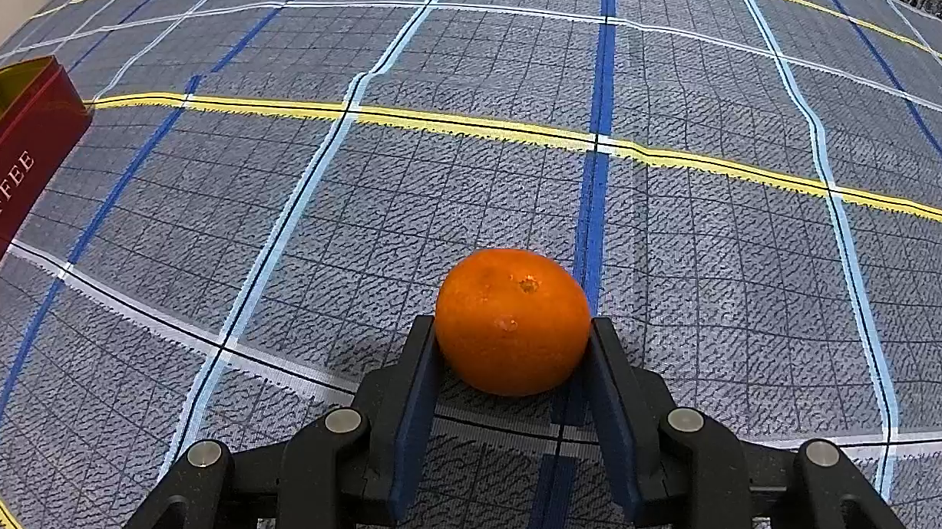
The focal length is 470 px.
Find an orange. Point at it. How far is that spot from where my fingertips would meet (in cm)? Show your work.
Where the fingertips would meet: pixel (512, 341), depth ≈ 12.9 cm
Orange: pixel (510, 312), depth ≈ 10.0 cm
Ahead = object depth - fingertip depth = 10.0 - 12.9 = -2.9 cm
Right of the fingertips ≈ -0.1 cm
Down from the fingertips ≈ -1.5 cm
Total distance = √(ahead² + right² + down²) = √((-2.9)² + (-0.1)² + (-1.5)²) = 3.3 cm
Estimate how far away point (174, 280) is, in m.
0.137
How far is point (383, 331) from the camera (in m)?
0.129
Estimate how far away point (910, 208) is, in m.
0.159
